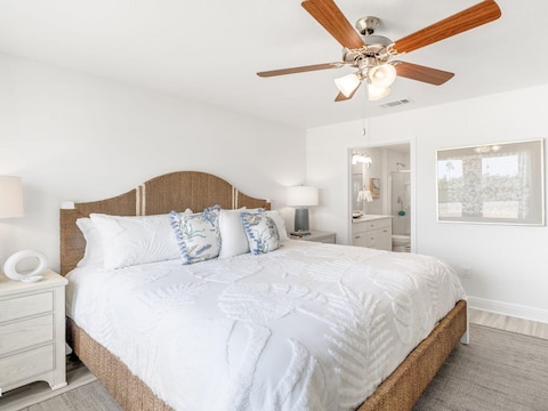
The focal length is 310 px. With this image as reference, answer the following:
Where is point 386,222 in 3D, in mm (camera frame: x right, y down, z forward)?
(2073, 304, 5612)

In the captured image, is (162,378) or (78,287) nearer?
(162,378)

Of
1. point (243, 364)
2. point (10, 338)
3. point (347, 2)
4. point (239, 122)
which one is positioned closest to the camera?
point (243, 364)

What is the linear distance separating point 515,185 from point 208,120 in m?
3.28

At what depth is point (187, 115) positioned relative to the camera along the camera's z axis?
337cm

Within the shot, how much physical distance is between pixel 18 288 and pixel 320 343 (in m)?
1.88

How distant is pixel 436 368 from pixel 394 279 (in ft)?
2.01

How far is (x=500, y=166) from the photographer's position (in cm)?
307

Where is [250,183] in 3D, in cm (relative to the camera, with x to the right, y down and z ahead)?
(-28, -28, 398)

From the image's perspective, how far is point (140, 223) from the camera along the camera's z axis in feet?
8.38

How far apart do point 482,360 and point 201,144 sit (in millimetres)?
3215

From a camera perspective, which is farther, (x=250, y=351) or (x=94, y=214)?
(x=94, y=214)

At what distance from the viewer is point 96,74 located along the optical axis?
2.77 metres

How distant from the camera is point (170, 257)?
251 centimetres

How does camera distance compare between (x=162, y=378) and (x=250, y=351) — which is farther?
(x=162, y=378)

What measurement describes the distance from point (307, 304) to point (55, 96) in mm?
2550

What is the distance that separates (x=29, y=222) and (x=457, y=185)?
3961 millimetres

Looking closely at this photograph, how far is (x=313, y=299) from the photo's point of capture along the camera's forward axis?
1.51 metres

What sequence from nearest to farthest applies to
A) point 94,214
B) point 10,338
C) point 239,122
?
point 10,338 → point 94,214 → point 239,122

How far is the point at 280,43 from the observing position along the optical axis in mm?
2128

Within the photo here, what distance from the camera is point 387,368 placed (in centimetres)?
141

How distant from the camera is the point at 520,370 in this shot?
6.86 ft

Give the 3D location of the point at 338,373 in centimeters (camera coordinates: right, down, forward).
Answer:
(24, 63, 115)
